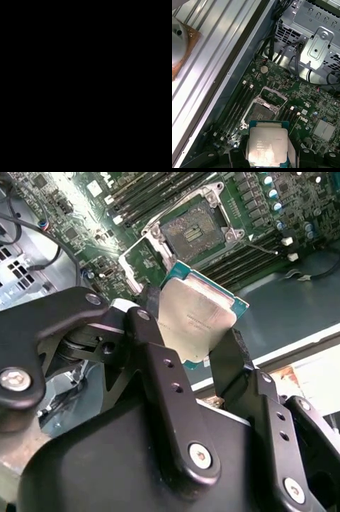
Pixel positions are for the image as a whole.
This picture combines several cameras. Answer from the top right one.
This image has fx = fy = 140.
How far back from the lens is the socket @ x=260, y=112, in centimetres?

Around 35.6 centimetres.

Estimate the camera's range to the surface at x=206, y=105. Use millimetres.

Approximately 214 millimetres.

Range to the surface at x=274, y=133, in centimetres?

It's roughly 15.2 centimetres from the lens.

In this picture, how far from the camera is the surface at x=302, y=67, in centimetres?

Its depth is about 37.8 centimetres.

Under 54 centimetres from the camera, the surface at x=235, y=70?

Yes

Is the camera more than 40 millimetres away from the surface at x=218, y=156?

Yes

